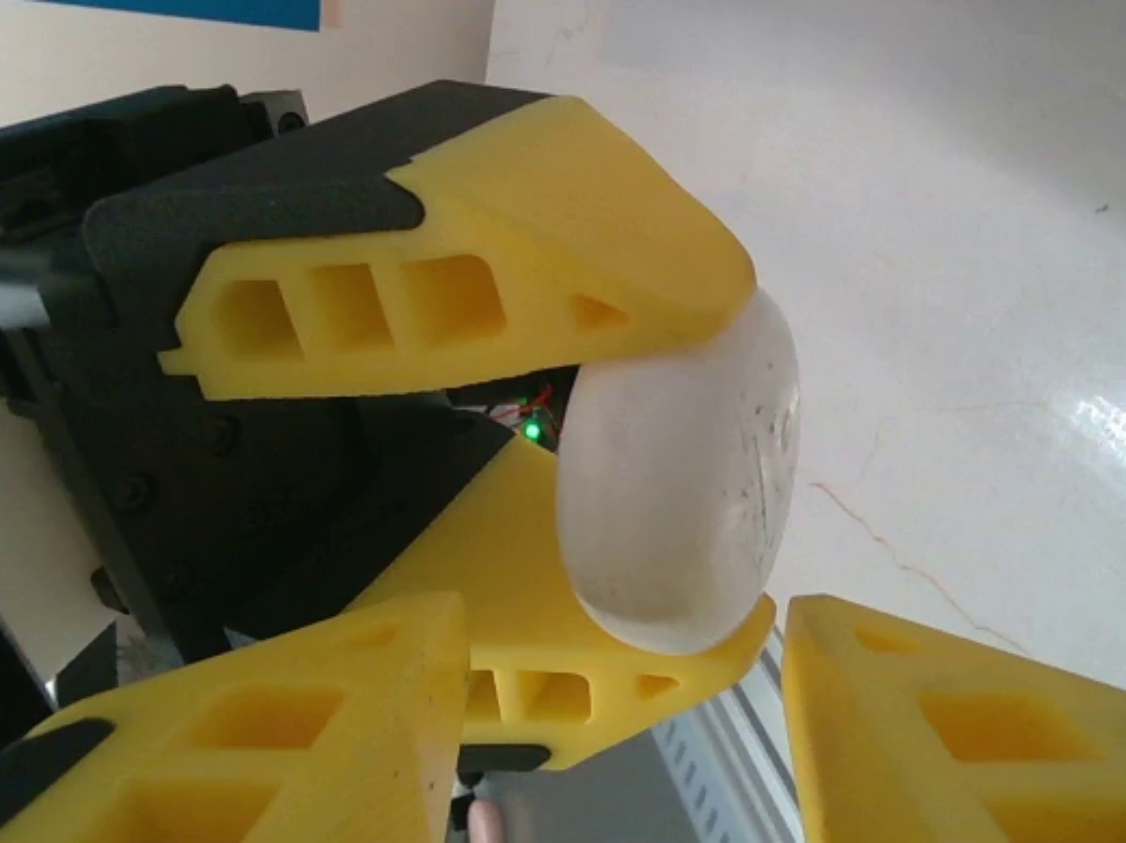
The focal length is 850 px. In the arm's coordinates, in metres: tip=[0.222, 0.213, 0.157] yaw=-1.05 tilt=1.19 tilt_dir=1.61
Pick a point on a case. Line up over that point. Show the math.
Case: at (684, 460)
Going straight down, the gripper lands at: (640, 628)
Offset right in the picture ≈ 0.004 m
Offset up in the picture ≈ 0.019 m
Picture right, in the arm's axes = (cos(yaw), sin(yaw)) = (cos(-1.05), sin(-1.05)) = (0.498, -0.867)
Picture up, in the arm's axes = (-sin(yaw), cos(yaw)) = (0.867, 0.498)
Move = offset right × picture right + offset up × picture up = 0.004 × (0.498, -0.867) + 0.019 × (0.867, 0.498) = (0.018, 0.006) m
Goal = tip + move = (0.222, 0.213) + (0.018, 0.006) = (0.240, 0.219) m
Length of the move = √(0.018² + 0.006²) = 0.019 m
Lined up to begin with (within 0.02 m)? 0.019 < 0.02, so yes
